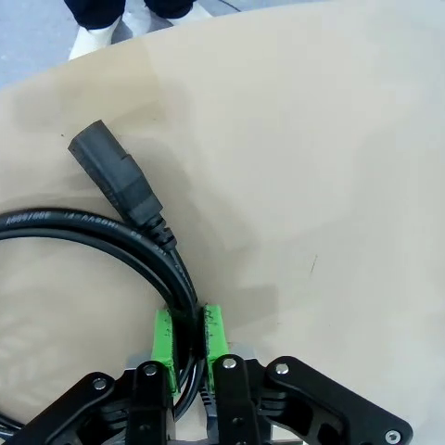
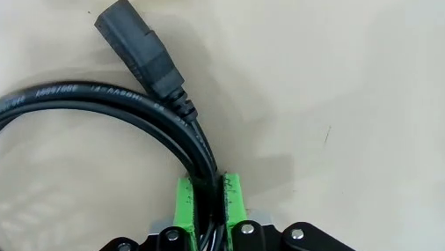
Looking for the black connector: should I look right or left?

left

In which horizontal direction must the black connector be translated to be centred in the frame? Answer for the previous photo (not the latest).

right

